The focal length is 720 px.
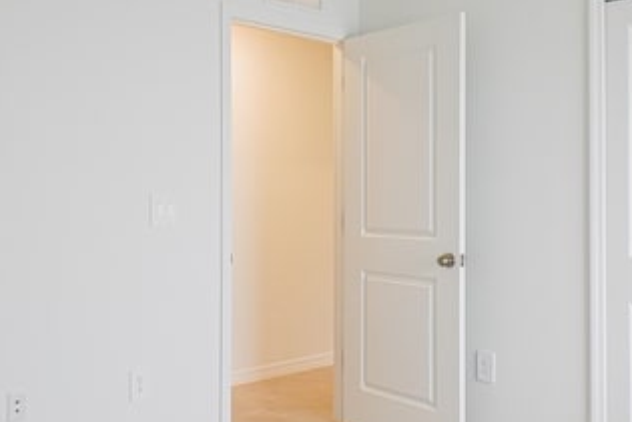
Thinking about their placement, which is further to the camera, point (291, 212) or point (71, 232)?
point (291, 212)

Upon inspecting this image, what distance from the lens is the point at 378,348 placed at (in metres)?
3.66

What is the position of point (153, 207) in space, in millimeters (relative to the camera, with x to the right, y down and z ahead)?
(-694, -13, 3072)

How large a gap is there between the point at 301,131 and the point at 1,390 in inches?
118

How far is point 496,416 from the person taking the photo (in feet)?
10.9

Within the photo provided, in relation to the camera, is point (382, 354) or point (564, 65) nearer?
point (564, 65)

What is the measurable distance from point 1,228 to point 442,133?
6.30 ft

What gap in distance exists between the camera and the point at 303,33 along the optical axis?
12.0 ft

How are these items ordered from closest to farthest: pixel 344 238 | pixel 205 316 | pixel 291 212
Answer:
pixel 205 316
pixel 344 238
pixel 291 212

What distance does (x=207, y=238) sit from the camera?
10.7 ft

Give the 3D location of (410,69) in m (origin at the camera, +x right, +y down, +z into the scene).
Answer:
(0.45, -0.68, 3.47)

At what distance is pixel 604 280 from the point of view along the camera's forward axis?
2.96 m

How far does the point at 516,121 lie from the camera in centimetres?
323

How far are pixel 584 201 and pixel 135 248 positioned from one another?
1.87 metres

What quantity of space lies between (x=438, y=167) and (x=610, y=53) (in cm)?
87

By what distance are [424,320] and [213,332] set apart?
0.99 m

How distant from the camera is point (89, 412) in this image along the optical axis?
114 inches

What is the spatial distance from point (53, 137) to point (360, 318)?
5.90 ft

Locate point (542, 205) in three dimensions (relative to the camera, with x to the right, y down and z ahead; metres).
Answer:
(0.98, -0.02, 3.14)

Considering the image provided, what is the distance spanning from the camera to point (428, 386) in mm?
3421

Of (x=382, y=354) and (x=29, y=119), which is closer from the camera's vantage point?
(x=29, y=119)

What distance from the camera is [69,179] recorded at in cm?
282

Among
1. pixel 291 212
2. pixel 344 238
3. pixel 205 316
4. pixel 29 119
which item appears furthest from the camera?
pixel 291 212
